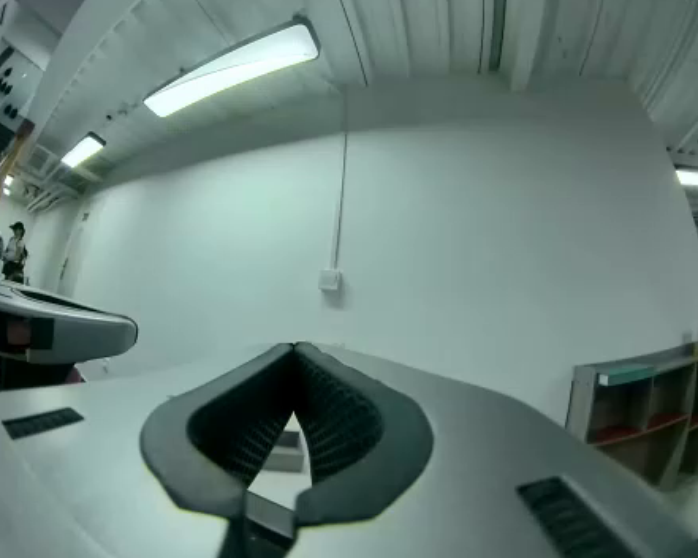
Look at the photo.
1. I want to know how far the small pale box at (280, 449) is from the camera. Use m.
0.669
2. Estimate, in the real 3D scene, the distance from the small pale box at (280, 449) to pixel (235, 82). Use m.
1.580
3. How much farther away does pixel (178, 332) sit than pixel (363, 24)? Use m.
0.346
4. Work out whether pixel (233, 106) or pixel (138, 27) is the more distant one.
pixel (233, 106)
